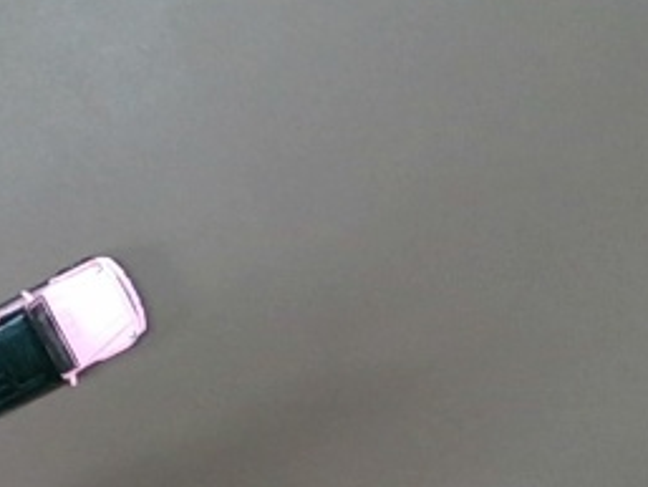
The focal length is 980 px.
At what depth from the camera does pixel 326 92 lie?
1.784 feet

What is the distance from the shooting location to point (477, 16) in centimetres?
55.6

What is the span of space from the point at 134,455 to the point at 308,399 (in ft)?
0.339

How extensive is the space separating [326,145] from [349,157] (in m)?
0.014

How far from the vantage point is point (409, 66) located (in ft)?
1.809

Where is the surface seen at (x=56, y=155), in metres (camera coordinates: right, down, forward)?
(-0.144, -0.048, 0.519)

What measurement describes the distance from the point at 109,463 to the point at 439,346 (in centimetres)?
19.7

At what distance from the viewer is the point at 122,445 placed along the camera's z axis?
0.537m

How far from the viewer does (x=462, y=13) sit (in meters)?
0.555

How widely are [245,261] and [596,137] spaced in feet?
0.662

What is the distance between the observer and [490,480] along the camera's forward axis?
0.577 m

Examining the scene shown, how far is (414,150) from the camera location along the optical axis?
555 mm

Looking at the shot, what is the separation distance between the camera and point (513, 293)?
1.874 ft

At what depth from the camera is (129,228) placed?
529mm

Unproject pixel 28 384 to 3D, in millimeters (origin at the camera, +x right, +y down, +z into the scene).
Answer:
(-151, 72, 482)

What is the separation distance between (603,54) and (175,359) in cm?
28.4

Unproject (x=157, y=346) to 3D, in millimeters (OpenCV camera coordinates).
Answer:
(-93, 57, 537)

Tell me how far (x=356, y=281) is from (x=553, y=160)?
0.125m
